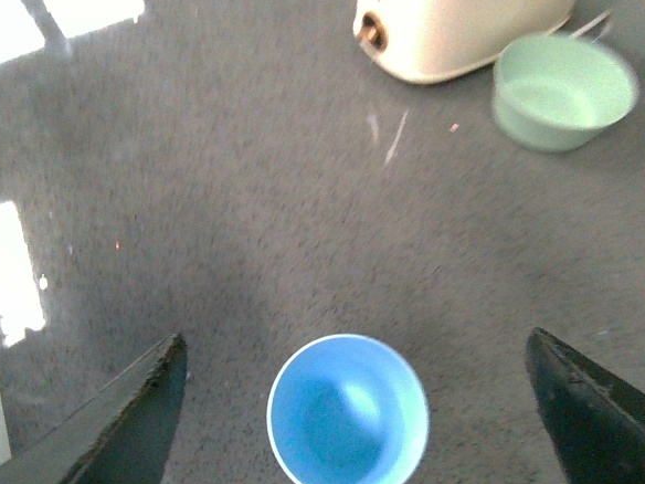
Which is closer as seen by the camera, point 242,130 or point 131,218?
point 131,218

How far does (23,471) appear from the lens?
6.0 cm

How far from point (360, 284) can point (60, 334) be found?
0.226 metres

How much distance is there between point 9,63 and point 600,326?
615 millimetres

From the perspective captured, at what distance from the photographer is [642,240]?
1.249ft

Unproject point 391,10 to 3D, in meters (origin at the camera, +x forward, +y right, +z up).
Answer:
(0.420, 0.066, 0.222)

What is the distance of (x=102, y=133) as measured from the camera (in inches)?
16.34

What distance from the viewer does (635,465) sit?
0.070 m

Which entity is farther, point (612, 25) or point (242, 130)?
point (612, 25)

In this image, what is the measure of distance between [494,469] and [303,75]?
1.302ft

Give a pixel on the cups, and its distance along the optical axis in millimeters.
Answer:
[348,418], 290 millimeters

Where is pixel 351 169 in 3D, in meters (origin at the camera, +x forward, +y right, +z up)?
(0.407, 0.027, 0.067)

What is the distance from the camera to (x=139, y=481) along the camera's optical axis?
78 mm

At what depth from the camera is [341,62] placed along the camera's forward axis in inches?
18.98

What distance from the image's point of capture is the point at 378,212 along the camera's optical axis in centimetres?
38.4

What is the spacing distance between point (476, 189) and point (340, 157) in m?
0.128

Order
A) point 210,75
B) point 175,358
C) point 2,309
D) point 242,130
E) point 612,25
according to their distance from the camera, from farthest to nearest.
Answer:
point 612,25, point 210,75, point 242,130, point 2,309, point 175,358

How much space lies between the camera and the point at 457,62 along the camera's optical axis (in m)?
0.455
